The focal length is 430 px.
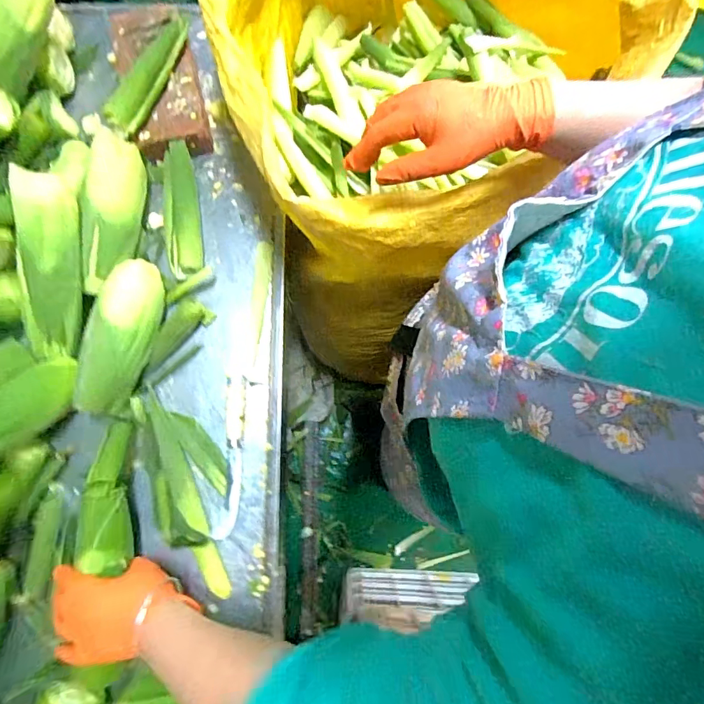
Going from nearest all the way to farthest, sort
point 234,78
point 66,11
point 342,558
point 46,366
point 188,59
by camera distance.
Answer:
point 234,78, point 46,366, point 188,59, point 66,11, point 342,558

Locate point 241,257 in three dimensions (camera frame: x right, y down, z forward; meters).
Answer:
(-0.164, -0.140, 0.642)

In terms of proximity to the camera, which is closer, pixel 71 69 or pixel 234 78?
pixel 234 78

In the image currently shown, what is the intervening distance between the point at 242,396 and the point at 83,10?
2.326ft

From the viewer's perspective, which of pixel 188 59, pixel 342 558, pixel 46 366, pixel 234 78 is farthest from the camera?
pixel 342 558

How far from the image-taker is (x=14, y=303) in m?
0.55

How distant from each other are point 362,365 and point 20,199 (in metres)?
0.94

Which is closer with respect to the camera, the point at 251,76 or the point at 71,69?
the point at 251,76

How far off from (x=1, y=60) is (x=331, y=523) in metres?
1.21

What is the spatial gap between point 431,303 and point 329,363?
77.3cm

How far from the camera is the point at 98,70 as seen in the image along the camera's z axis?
0.70 m

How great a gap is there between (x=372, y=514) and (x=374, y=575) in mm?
167

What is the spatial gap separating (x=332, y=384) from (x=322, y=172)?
2.432ft

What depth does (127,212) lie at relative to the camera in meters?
0.61

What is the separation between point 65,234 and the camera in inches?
21.86

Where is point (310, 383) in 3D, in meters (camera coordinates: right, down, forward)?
(-0.117, 0.090, 1.235)

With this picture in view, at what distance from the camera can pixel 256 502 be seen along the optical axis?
1.841ft

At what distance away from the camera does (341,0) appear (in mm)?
743

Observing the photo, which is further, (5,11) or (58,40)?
(58,40)

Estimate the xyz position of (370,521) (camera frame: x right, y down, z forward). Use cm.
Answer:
(5.7, 51.1, 130.4)

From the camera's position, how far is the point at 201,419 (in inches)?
22.74

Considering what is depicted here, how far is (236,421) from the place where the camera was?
0.56m

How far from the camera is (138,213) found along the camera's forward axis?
0.62m
